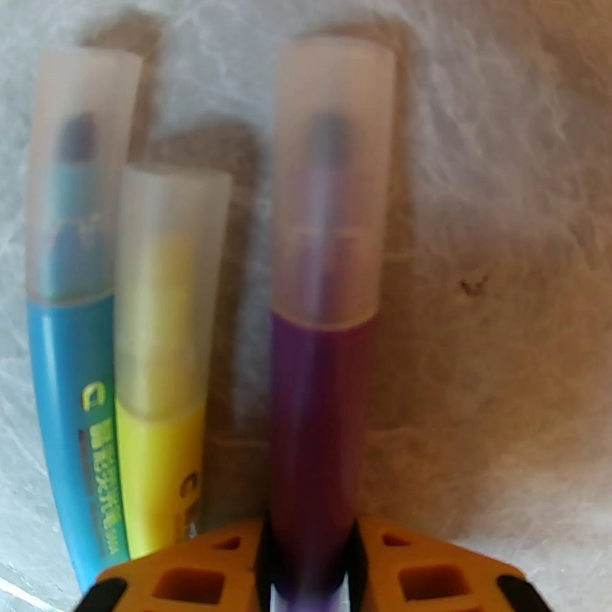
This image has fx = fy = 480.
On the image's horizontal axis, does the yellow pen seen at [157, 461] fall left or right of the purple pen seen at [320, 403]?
left
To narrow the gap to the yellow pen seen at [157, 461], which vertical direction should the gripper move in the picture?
up
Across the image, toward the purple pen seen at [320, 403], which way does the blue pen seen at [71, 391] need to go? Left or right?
right
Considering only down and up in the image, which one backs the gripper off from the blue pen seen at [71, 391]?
down
